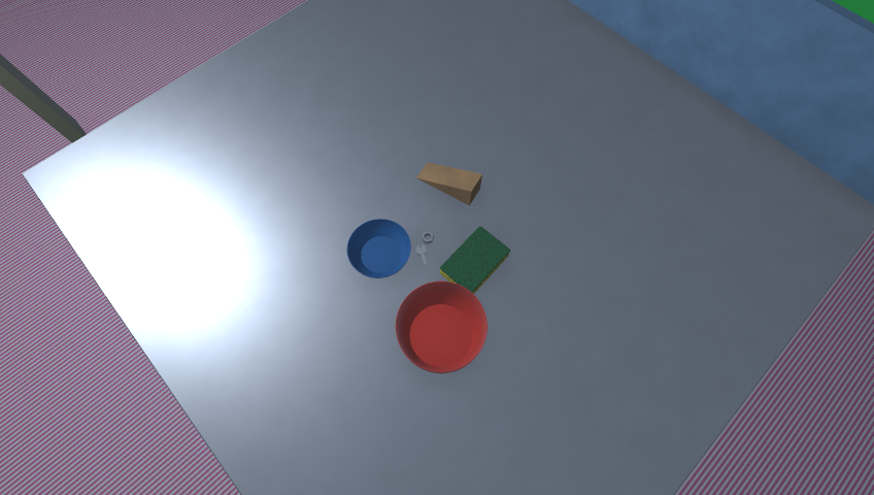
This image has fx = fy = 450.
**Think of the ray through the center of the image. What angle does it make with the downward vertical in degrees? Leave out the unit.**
23

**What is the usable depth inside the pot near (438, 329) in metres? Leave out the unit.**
0.071

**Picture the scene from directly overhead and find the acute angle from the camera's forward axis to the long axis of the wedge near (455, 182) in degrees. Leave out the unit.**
59

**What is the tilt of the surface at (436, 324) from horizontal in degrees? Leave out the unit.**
0

